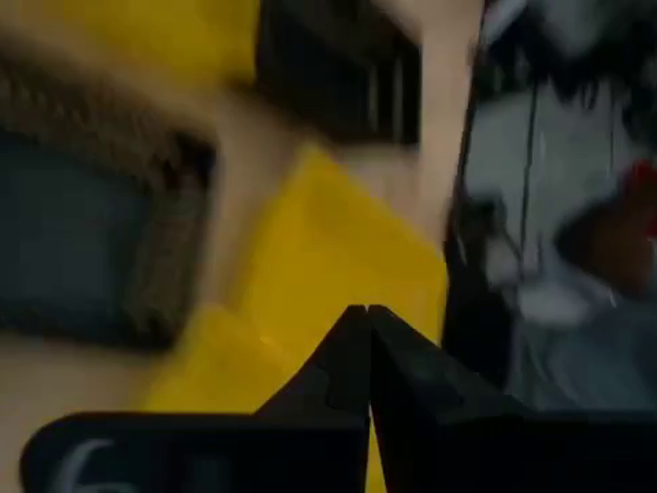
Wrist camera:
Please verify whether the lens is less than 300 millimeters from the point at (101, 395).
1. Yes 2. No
1

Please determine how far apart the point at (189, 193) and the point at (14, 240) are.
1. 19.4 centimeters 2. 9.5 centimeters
2

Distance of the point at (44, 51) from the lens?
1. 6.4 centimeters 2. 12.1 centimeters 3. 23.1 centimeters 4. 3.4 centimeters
3

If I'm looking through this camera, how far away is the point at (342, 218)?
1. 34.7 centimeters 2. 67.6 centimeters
1

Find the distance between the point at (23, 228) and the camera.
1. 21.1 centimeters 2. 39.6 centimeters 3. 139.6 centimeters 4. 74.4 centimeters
1

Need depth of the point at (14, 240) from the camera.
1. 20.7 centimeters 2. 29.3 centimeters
1

